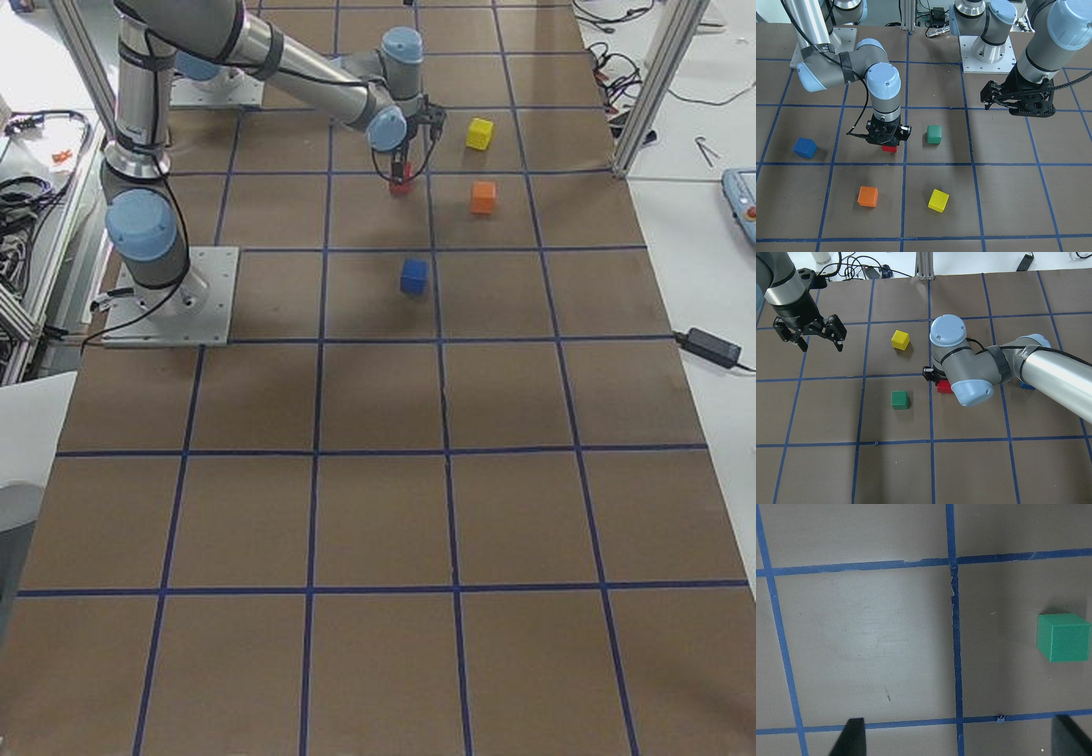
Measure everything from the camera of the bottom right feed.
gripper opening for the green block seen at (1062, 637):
6.5 centimetres
